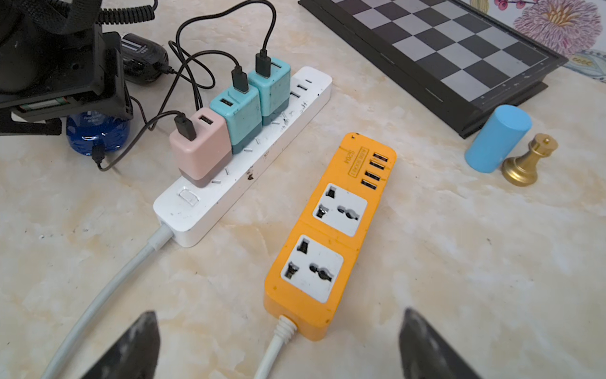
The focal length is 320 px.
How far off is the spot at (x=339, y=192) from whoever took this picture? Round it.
~26 centimeters

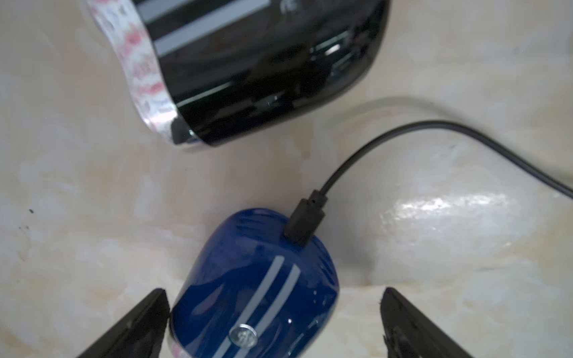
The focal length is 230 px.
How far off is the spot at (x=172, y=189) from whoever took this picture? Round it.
~10 centimeters

